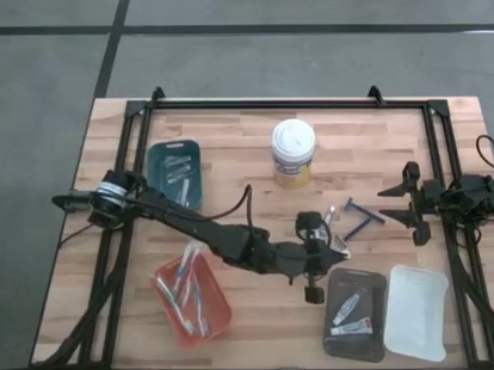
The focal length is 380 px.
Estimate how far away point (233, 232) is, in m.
0.720
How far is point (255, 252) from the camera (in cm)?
70.2
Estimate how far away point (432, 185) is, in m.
0.811
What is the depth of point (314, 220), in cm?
77.9
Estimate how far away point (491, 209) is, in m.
0.824
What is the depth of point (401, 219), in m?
0.873
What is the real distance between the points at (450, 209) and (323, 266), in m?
0.345
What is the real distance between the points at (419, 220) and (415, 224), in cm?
1.5
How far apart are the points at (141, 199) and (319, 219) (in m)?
0.349
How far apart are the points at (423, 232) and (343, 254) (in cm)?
18.0
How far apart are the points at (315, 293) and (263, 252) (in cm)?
16.5
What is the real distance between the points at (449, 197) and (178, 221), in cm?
58.8
